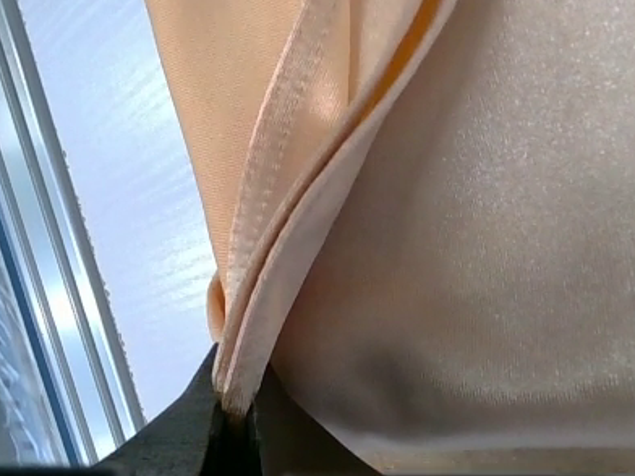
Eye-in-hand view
the spot at (472, 403) camera range: 4.8 in.
distance between the spot at (410, 387) and the spot at (190, 102): 3.1 in.
the spot at (410, 387) camera distance: 5.0 in.
the spot at (279, 91) z distance from camera: 4.8 in.
estimated depth of the spot at (347, 26): 4.6 in.
